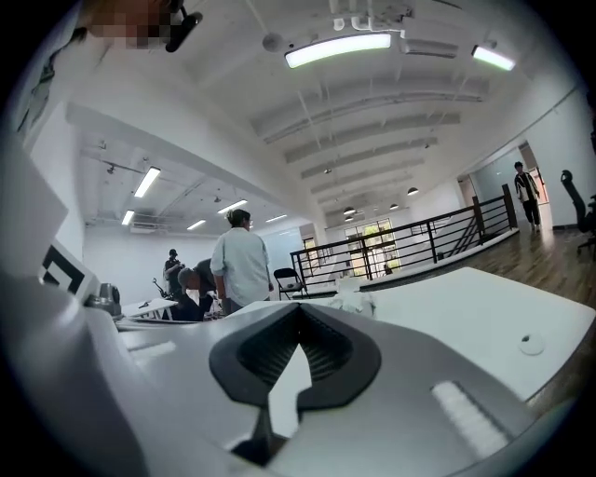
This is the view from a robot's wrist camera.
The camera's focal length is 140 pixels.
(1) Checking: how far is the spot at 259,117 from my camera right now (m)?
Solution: 1.97
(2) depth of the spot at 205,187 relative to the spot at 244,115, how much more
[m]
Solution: 1.52
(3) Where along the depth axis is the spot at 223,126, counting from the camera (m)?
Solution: 1.46
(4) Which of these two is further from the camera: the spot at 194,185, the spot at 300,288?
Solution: spot at 194,185
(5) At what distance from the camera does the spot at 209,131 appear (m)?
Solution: 1.25
